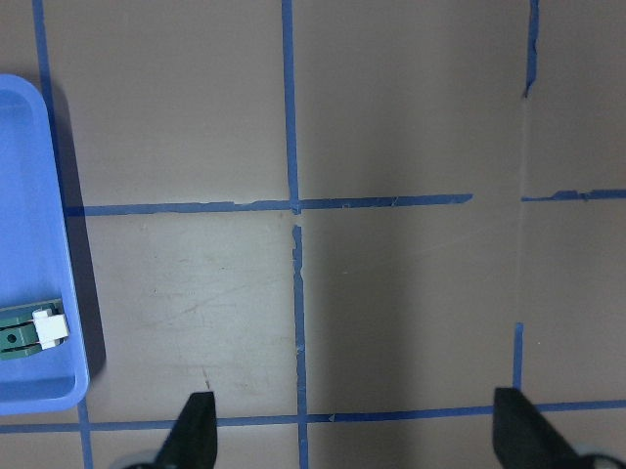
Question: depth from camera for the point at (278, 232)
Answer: Looks like 47.3 cm.

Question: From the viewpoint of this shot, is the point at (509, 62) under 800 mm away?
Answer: Yes.

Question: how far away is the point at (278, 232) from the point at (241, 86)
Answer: Looks like 15.0 cm.

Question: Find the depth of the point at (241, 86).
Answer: Looks like 45.0 cm.

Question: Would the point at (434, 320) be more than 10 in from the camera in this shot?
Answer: Yes.

